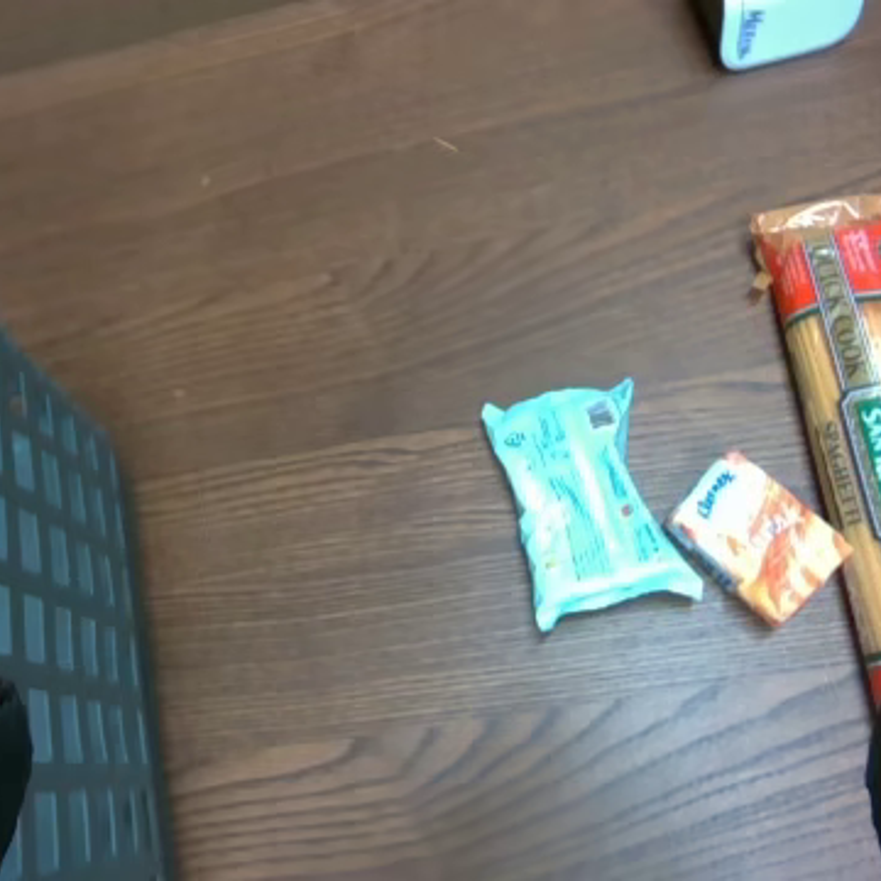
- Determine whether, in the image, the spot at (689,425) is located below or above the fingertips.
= above
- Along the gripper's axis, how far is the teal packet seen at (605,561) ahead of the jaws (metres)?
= 0.255
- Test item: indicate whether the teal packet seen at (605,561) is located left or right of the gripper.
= right
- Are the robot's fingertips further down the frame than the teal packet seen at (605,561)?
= yes
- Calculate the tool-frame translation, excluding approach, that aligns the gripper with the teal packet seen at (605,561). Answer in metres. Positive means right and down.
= (0.083, 0.153)
